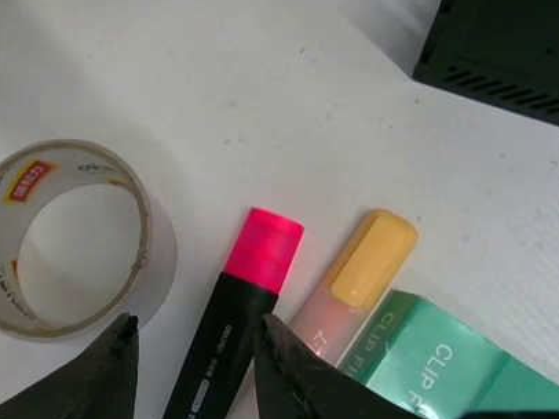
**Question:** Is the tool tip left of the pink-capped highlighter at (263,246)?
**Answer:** yes

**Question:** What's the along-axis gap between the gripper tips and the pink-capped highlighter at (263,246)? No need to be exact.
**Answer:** About 7cm, forward only.

